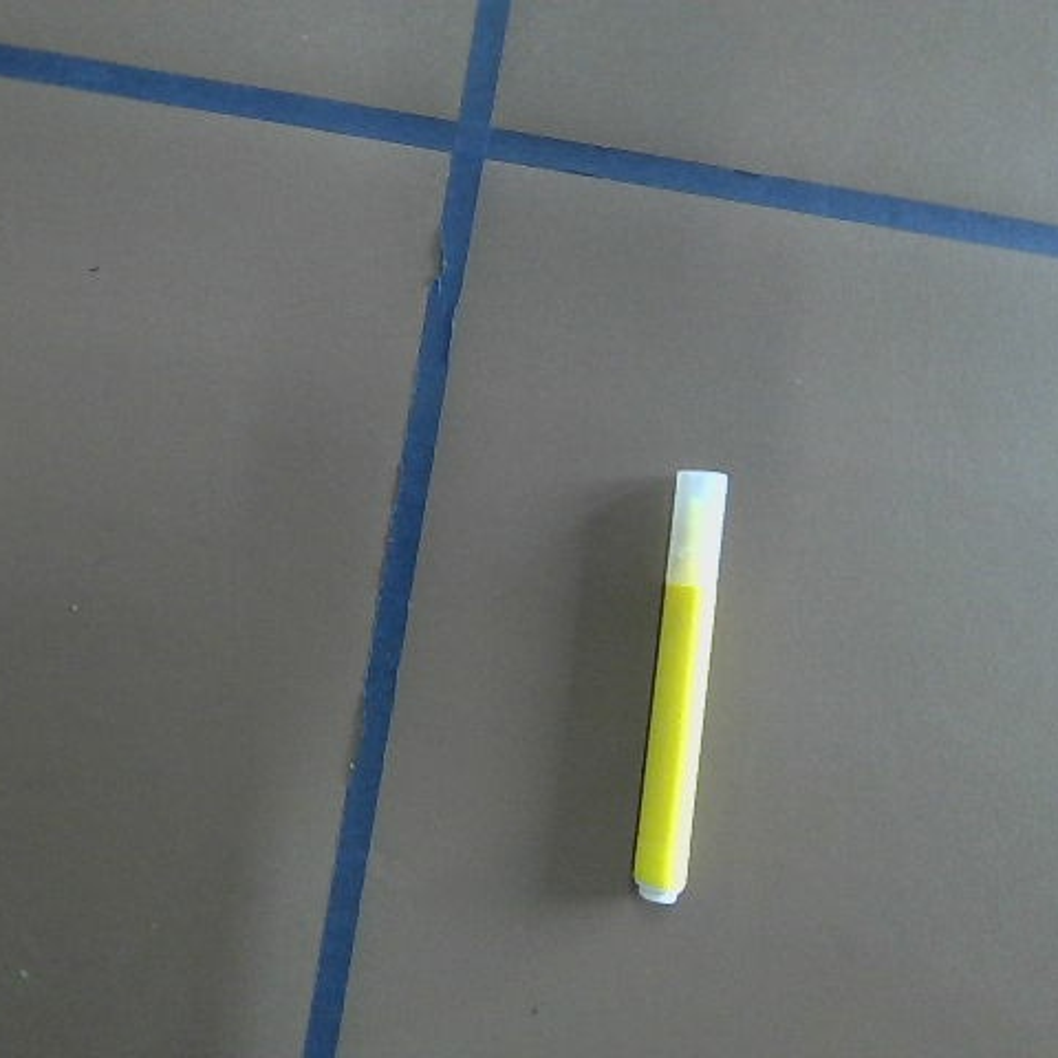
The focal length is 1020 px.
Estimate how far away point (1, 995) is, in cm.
31.8
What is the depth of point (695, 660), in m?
0.315
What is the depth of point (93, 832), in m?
0.319
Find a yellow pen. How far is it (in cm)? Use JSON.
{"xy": [702, 490], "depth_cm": 31.7}
